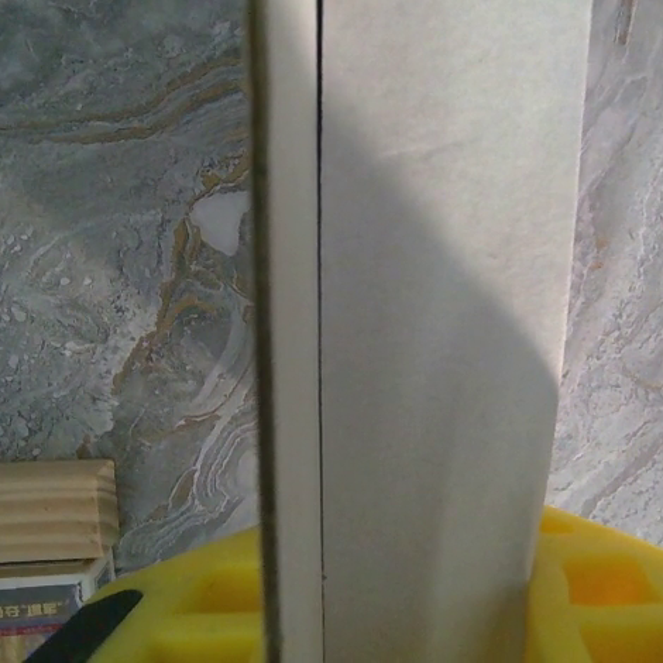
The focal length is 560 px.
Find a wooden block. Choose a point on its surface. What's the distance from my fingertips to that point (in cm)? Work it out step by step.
Where the fingertips would meet: pixel (415, 533), depth ≈ 9.3 cm
Wooden block: pixel (13, 511), depth ≈ 17.2 cm
Ahead = object depth - fingertip depth = 17.2 - 9.3 = 7.9 cm
Right of the fingertips ≈ -12.5 cm
Down from the fingertips ≈ 2.3 cm
Distance = √(ahead² + right² + down²) = √(7.9² + (-12.5)² + 2.3²) = 15.0 cm
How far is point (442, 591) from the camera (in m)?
0.064
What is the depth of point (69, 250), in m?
0.175
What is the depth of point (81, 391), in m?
0.183
